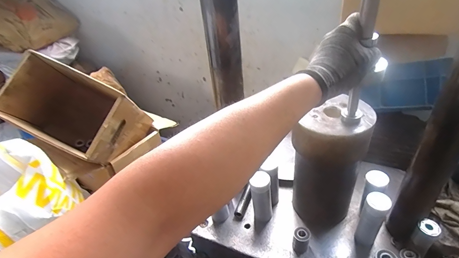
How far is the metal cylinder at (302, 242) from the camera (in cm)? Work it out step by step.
Edge pixels: (302, 226), (299, 255)
Actual size ~ 6.0 cm
Size in pixels = sqrt((302 - 299)**2 + (255 - 226)**2) = 29 px
Focal length ~ 280 px
Depth = focal length * actual size / size in pixels = 280 * 6.0 / 29 = 57.9 cm
